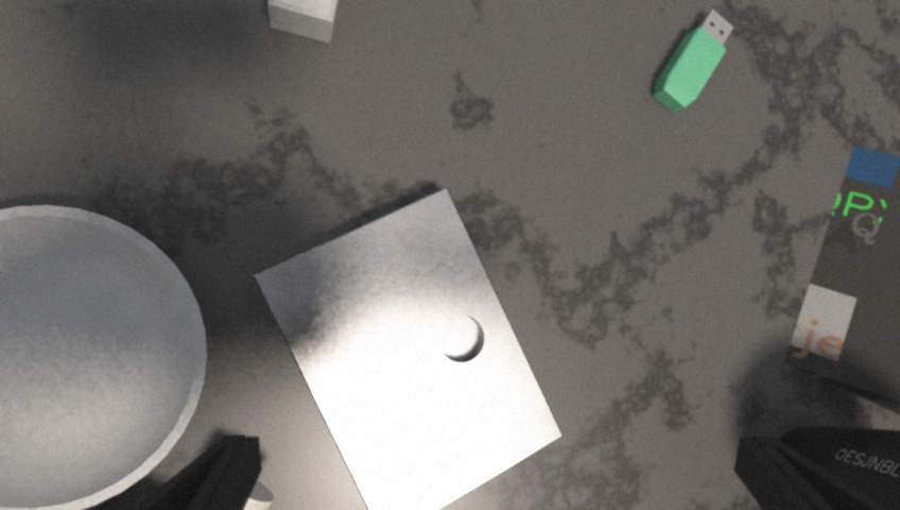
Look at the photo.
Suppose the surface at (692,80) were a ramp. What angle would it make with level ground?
0°
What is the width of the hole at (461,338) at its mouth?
1.6 centimeters
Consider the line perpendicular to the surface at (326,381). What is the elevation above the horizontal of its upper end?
90°
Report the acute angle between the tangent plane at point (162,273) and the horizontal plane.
59°
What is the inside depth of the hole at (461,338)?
0.6 centimeters
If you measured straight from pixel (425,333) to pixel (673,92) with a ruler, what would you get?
13.5 centimeters
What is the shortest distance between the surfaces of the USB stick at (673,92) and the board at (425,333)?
9.7 centimeters
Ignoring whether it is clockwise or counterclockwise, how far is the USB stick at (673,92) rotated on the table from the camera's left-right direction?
56°
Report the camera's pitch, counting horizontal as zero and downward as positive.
76°
